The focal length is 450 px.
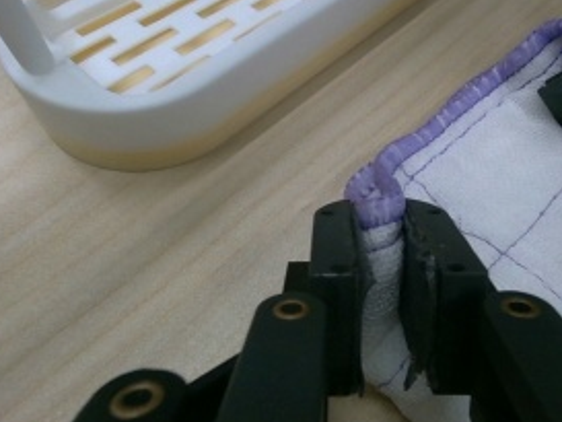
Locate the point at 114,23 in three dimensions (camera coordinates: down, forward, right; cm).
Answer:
(-5.8, 14.6, -5.1)

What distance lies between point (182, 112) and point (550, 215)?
9.5 cm

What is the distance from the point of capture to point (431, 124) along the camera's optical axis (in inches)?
4.52

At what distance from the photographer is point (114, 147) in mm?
123

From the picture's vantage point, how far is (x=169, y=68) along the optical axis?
0.136 m

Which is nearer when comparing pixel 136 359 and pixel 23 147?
pixel 136 359

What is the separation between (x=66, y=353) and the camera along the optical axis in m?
0.108

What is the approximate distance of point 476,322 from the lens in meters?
0.067

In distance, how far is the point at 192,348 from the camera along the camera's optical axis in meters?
0.107

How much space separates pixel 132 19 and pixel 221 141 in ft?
0.167

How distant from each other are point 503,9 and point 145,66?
0.140 m

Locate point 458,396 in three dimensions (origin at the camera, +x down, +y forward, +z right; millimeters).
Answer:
(33, 76, 31)

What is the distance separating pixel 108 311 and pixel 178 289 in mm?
16

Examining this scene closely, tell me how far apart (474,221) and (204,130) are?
7.5 centimetres

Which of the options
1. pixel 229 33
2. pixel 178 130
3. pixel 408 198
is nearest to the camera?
pixel 408 198

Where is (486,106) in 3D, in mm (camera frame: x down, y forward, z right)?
(-30, 119, 58)

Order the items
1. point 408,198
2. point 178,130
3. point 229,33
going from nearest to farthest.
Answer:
point 408,198 → point 178,130 → point 229,33

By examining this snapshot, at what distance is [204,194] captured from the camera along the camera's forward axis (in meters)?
0.128

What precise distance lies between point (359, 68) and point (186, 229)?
81mm

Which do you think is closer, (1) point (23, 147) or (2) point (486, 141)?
(2) point (486, 141)

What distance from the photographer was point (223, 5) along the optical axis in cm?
15.1

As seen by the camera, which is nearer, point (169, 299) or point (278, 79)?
point (169, 299)

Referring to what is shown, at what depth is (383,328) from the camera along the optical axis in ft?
0.280
